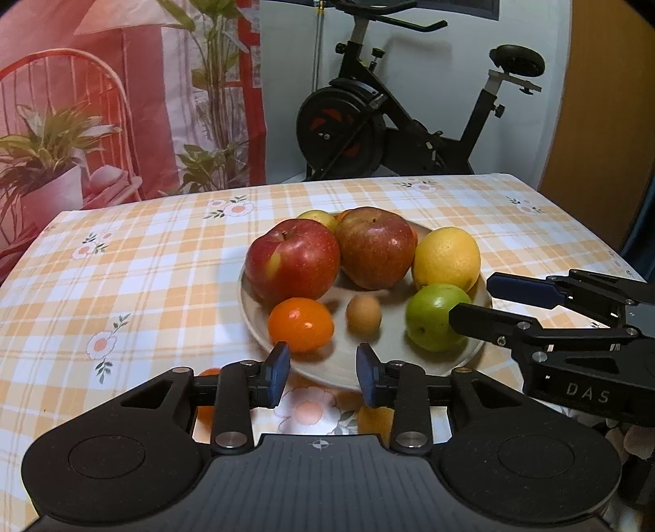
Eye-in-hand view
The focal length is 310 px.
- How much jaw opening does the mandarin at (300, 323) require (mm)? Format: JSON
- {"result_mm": 43}
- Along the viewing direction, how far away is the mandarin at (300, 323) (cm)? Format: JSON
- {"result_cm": 18.9}
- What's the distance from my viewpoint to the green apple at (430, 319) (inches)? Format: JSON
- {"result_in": 7.2}
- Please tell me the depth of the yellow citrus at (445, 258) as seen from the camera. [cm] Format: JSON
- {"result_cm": 21.4}
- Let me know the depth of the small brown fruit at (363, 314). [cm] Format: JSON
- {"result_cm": 20.4}
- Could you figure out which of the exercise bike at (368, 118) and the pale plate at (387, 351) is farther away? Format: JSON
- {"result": "exercise bike"}
